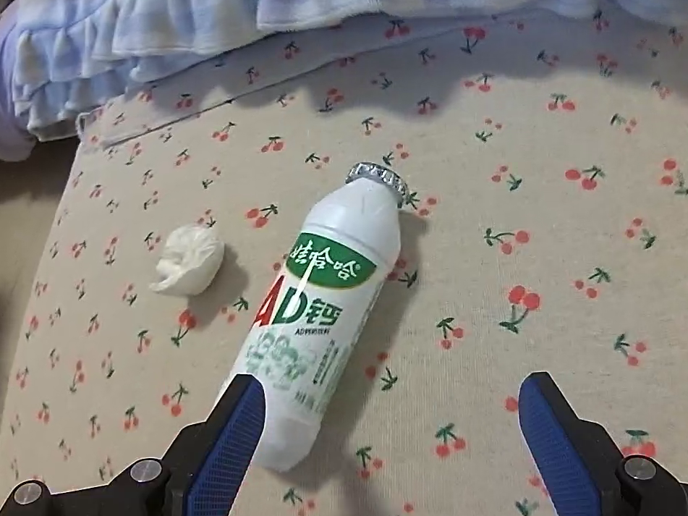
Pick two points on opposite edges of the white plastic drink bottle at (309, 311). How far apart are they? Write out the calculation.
Physical span: about 3.5 cm
Opposite edges: (267, 292), (360, 335)
Span in pixels = sqrt((360 - 267)^2 + (335 - 292)^2) = 102 px
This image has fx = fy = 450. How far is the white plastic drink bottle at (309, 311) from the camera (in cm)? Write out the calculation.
Distance = focal length * physical span / span in pixels = 450 * 3.5 / 102 = 15.4 cm
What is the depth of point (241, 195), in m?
0.22
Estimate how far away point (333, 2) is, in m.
0.18
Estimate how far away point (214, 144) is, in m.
0.24
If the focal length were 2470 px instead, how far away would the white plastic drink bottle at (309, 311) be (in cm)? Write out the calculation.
Distance = focal length * physical span / span in pixels = 2470 * 3.5 / 102 = 84.8 cm
